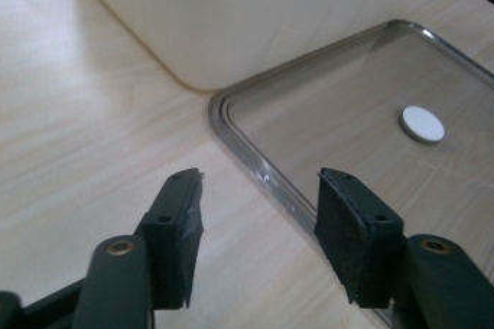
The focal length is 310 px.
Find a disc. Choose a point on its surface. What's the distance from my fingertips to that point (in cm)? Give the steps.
Where the fingertips would meet: at (258, 191), depth ≈ 11.2 cm
Disc: at (421, 121), depth ≈ 24.3 cm
Forward = object depth - fingertip depth = 24.3 - 11.2 = 13.1 cm
Right of the fingertips ≈ 14.0 cm
Down from the fingertips ≈ -4.6 cm
Distance = √(forward² + right² + down²) = √(13.1² + 14.0² + (-4.6)²) = 19.7 cm
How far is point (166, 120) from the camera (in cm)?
19.3
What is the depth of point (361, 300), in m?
0.076
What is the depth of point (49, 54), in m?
0.201
